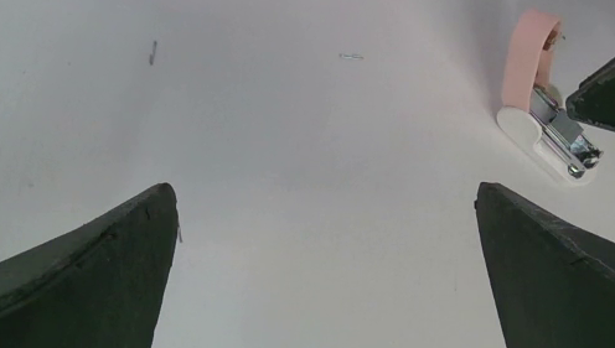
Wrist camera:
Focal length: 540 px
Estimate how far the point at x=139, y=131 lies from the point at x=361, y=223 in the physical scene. 115 millimetres
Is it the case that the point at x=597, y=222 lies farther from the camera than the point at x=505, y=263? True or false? true
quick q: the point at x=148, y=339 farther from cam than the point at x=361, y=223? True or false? false
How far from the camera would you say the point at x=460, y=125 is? 288 millimetres
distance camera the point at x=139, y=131 253 millimetres
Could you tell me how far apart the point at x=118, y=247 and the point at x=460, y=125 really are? 219 millimetres
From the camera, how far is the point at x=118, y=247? 111 millimetres
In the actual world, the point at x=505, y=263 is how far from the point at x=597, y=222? 203 millimetres
